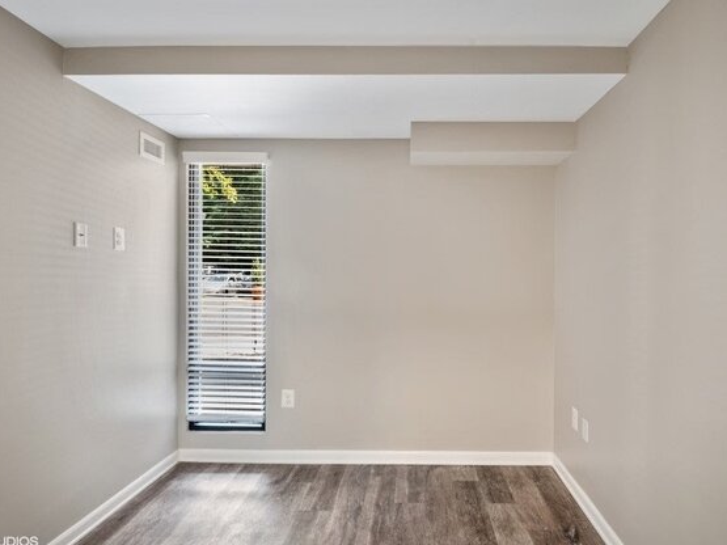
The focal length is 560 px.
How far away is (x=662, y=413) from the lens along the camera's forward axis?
7.25 feet

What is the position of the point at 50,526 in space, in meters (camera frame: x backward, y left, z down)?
(-2.50, 1.43, 1.16)

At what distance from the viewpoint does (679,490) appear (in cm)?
207

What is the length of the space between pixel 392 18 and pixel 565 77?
2.90 feet

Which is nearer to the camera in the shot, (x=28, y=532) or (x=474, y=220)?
(x=28, y=532)

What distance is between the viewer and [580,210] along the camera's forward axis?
331cm

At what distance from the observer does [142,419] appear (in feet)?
11.1

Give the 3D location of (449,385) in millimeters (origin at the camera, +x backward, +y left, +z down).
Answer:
(-3923, -607, 797)

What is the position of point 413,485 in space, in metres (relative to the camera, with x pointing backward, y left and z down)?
(-3.50, -0.31, 1.34)

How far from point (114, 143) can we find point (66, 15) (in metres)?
0.89

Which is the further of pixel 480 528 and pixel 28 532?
pixel 480 528

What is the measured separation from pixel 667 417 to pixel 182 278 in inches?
121

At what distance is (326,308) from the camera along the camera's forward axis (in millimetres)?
3919

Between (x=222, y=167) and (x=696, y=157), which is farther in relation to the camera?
(x=222, y=167)

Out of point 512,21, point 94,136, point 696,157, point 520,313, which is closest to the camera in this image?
point 696,157

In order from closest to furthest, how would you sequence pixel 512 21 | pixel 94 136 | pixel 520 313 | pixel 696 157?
pixel 696 157, pixel 512 21, pixel 94 136, pixel 520 313

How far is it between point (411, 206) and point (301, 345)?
4.10 ft

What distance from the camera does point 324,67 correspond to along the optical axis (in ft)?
8.40

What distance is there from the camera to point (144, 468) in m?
3.43

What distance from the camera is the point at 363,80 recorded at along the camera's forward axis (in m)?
2.64

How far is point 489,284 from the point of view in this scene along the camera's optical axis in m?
3.90

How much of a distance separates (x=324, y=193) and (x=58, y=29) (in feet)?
6.30

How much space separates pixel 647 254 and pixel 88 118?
8.91 feet
